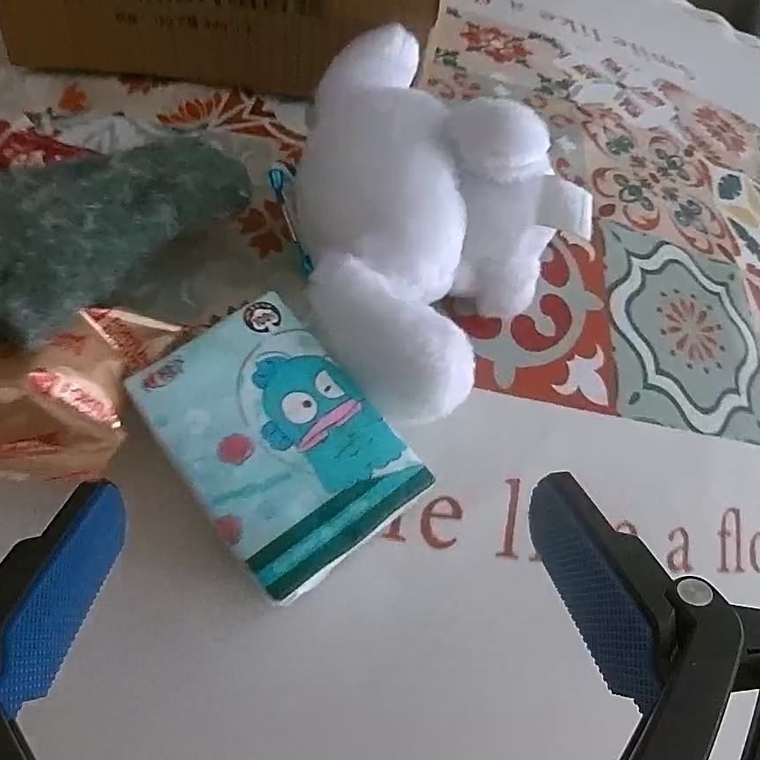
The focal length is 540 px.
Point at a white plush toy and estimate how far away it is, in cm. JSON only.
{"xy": [416, 198], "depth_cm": 14.7}
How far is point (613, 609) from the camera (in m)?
0.07
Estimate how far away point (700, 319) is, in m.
0.20
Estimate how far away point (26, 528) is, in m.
0.14
